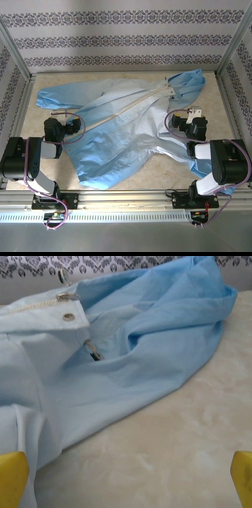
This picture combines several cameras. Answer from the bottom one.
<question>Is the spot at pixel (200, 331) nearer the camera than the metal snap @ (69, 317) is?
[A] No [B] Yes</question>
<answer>[A] No</answer>
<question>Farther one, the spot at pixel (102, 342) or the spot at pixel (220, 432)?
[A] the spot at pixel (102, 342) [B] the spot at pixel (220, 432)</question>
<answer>[A] the spot at pixel (102, 342)</answer>
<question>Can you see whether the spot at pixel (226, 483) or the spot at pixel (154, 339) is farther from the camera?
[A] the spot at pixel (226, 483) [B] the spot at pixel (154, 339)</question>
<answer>[B] the spot at pixel (154, 339)</answer>
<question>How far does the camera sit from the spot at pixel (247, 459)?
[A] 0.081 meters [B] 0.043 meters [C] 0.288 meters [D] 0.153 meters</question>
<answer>[A] 0.081 meters</answer>
